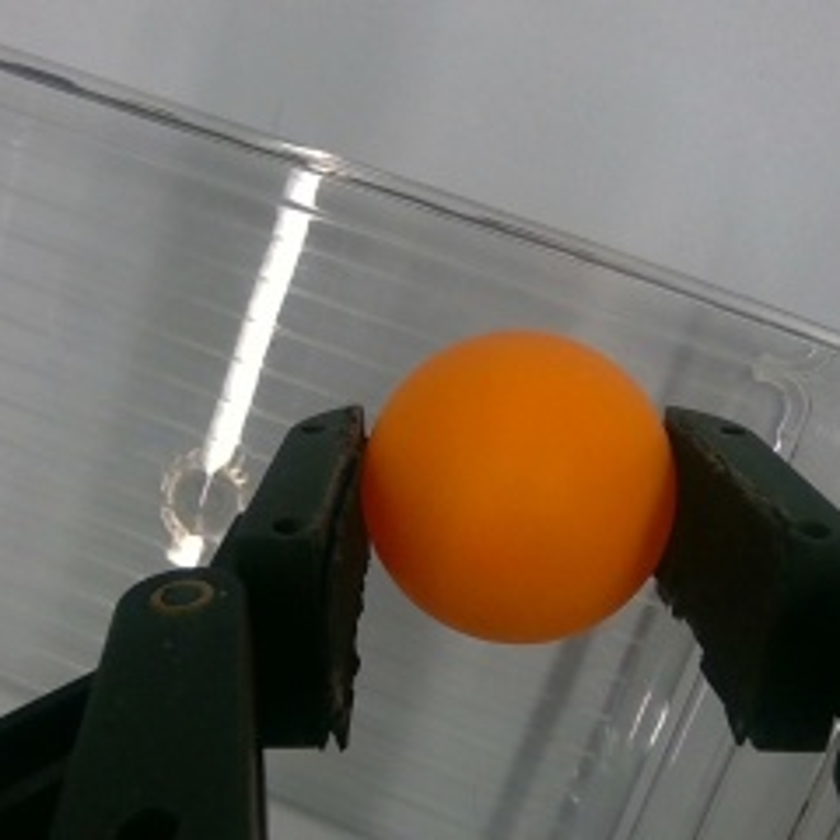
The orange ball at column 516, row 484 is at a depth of 77 millimetres.
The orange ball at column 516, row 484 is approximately 35 millimetres in width.
